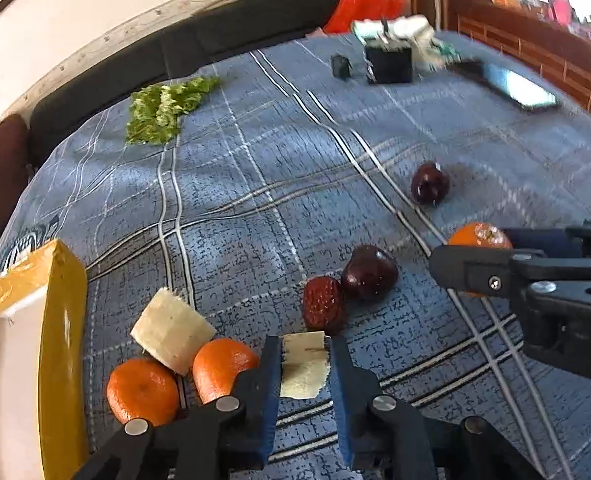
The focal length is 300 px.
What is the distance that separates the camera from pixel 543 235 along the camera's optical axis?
0.104 m

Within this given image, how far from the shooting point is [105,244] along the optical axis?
223 mm

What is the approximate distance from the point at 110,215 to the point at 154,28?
1456 millimetres

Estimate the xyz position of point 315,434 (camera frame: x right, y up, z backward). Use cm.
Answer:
(0.8, -8.5, -11.2)

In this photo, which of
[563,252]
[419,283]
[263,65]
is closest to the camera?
[563,252]

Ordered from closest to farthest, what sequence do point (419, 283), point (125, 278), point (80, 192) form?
1. point (419, 283)
2. point (125, 278)
3. point (80, 192)

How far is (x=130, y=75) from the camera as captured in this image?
1.089 metres

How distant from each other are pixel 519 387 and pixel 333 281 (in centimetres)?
11.1

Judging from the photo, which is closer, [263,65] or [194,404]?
[194,404]

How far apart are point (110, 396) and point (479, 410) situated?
173 millimetres

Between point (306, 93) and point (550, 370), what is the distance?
0.343 metres

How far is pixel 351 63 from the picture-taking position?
1.231ft

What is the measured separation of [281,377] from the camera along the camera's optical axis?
0.109m

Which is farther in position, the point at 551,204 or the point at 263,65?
the point at 263,65

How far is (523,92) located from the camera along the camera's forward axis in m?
0.261

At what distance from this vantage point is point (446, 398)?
11.1cm

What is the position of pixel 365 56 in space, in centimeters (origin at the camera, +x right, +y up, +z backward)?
(8.1, 22.0, -30.4)

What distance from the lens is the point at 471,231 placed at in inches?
4.68

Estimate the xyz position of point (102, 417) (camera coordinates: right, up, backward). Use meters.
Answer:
(-0.118, -0.103, -0.129)

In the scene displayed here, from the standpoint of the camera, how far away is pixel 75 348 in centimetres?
15.2

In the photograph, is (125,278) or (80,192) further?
(80,192)

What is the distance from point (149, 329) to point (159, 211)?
5.15 inches

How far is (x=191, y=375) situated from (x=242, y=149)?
19.6 cm
